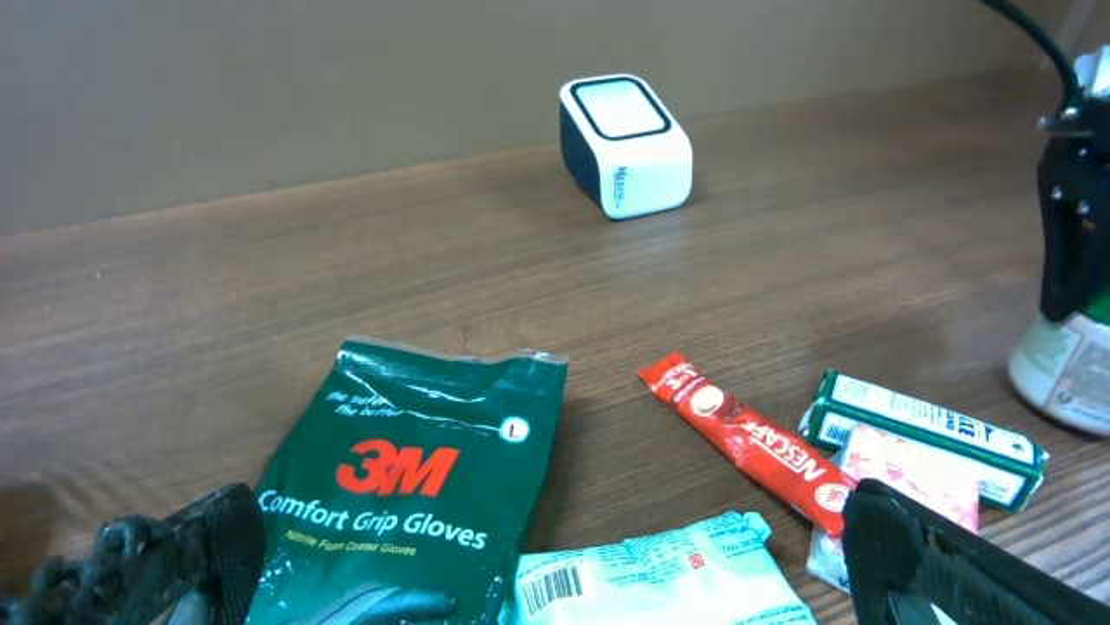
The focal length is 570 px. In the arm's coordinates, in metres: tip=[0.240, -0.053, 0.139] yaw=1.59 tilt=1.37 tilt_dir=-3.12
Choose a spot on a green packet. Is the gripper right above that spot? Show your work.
Green packet: pixel (403, 480)
Where the gripper would land: below the image
Gap right in the image ≈ -0.074 m
Gap up in the image ≈ 0.103 m
Image right, in the arm's axes = (cos(yaw), sin(yaw)) = (cos(1.59), sin(1.59)) = (-0.019, 1.000)
Image up, in the arm's axes = (-sin(yaw), cos(yaw)) = (-1.000, -0.019)
Move = gap right · image right + gap up · image up = -0.074 · (-0.019, 1.000) + 0.103 · (-1.000, -0.019) = (-0.102, -0.076) m
Goal = tip + move = (0.240, -0.053) + (-0.102, -0.076) = (0.138, -0.129) m
Distance to move = √((-0.102)² + (-0.076)²) = 0.127 m
Lined up (within 0.02 m)? 0.127 ≥ 0.02, so no
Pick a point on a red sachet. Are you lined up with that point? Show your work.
Red sachet: pixel (760, 445)
Where the gripper would land: below the image
Gap right in the image ≈ 0.094 m
Gap up in the image ≈ 0.119 m
Image right, in the arm's axes = (cos(yaw), sin(yaw)) = (cos(1.59), sin(1.59)) = (-0.019, 1.000)
Image up, in the arm's axes = (-sin(yaw), cos(yaw)) = (-1.000, -0.019)
Move = gap right · image right + gap up · image up = 0.094 · (-0.019, 1.000) + 0.119 · (-1.000, -0.019) = (-0.121, 0.092) m
Goal = tip + move = (0.240, -0.053) + (-0.121, 0.092) = (0.119, 0.039) m
Distance to move = √((-0.121)² + 0.092²) = 0.152 m
Lined up (within 0.02 m)? 0.152 ≥ 0.02, so no
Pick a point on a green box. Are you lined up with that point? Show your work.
Green box: pixel (854, 401)
Where the gripper would land: below the image
Gap right in the image ≈ 0.145 m
Gap up in the image ≈ 0.139 m
Image right, in the arm's axes = (cos(yaw), sin(yaw)) = (cos(1.59), sin(1.59)) = (-0.019, 1.000)
Image up, in the arm's axes = (-sin(yaw), cos(yaw)) = (-1.000, -0.019)
Move = gap right · image right + gap up · image up = 0.145 · (-0.019, 1.000) + 0.139 · (-1.000, -0.019) = (-0.142, 0.142) m
Goal = tip + move = (0.240, -0.053) + (-0.142, 0.142) = (0.098, 0.089) m
Distance to move = √((-0.142)² + 0.142²) = 0.201 m
Lined up (within 0.02 m)? 0.201 ≥ 0.02, so no
